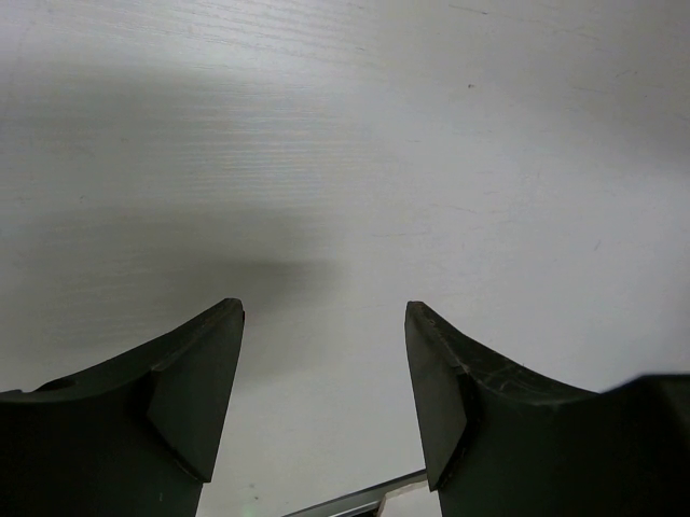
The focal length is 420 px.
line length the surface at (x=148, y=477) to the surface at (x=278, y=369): 6 inches
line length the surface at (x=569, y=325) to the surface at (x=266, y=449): 10 inches
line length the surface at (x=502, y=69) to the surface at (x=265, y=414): 8 inches
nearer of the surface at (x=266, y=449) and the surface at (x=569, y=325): the surface at (x=266, y=449)
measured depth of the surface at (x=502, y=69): 8 inches
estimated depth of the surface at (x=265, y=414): 9 inches
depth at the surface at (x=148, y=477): 3 inches
